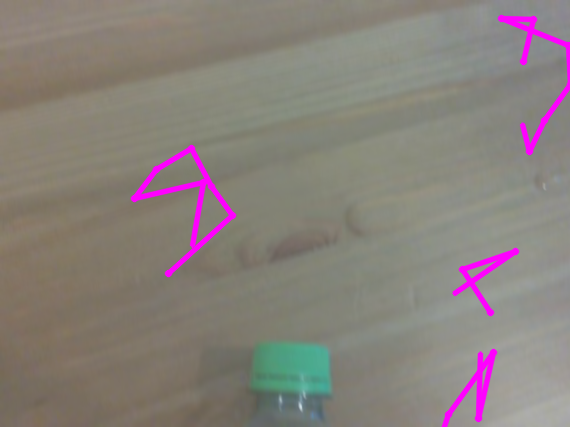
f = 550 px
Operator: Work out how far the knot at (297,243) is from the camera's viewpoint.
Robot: Approximately 25.4cm
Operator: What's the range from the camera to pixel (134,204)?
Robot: Approximately 25.2cm
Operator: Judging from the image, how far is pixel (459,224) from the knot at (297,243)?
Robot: Approximately 7.8cm
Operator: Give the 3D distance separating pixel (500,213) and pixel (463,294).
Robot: Approximately 4.6cm
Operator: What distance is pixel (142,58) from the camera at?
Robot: Approximately 27.5cm
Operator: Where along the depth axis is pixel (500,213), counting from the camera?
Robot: Approximately 26.6cm
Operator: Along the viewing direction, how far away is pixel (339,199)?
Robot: Approximately 26.2cm
